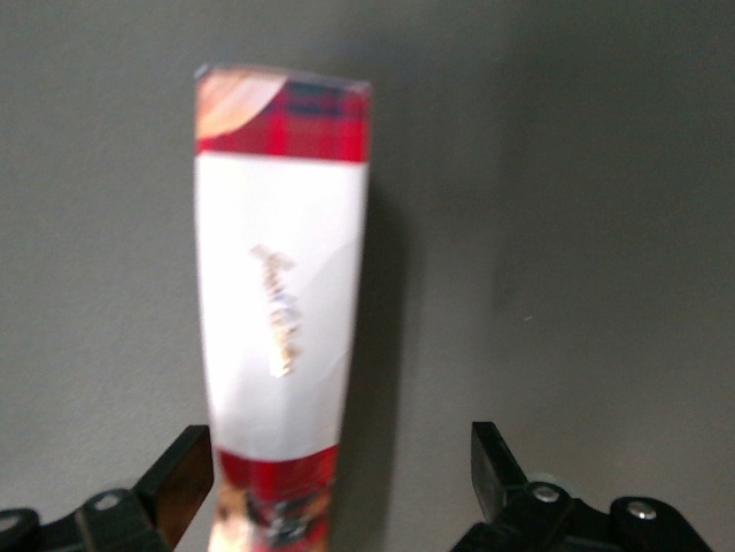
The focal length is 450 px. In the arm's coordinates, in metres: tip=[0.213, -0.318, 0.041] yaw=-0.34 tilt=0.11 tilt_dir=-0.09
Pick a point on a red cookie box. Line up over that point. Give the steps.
Red cookie box: pixel (281, 312)
Where the gripper would land: (337, 424)
Error right in the image ≈ -0.014 m
Error up in the image ≈ 0.052 m
Image right, in the arm's axes = (cos(yaw), sin(yaw)) = (cos(-0.34), sin(-0.34)) = (0.943, -0.333)
Image up, in the arm's axes = (-sin(yaw), cos(yaw)) = (0.333, 0.943)
Move = error right * image right + error up * image up = -0.014 * (0.943, -0.333) + 0.052 * (0.333, 0.943) = (0.004, 0.054) m
Goal = tip + move = (0.213, -0.318) + (0.004, 0.054) = (0.217, -0.264) m
Distance to move = sqrt(0.004^2 + 0.054^2) = 0.054 m
Lined up before the move (within 0.02 m)? 0.054 >= 0.02, so no
